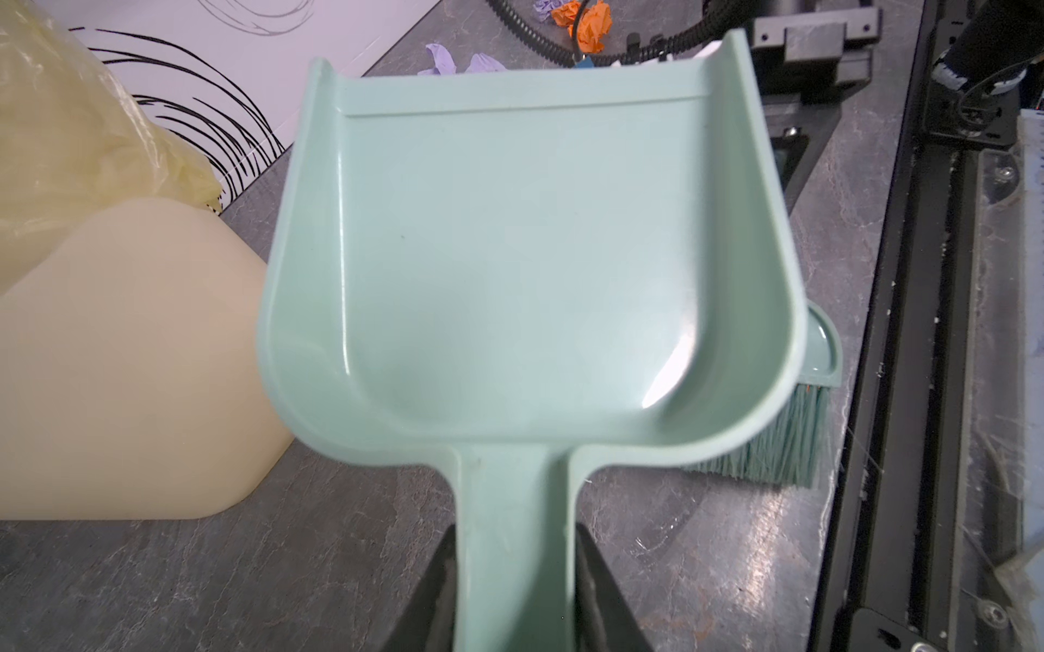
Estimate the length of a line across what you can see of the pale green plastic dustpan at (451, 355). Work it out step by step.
True size ≈ 13.0 cm
Endpoints: (260, 369), (805, 330)
Apparent size = sqrt((805 - 260)^2 + (369 - 330)^2) = 546 px
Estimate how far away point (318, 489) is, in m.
0.302
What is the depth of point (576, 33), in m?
0.521
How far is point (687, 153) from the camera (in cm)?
12.3
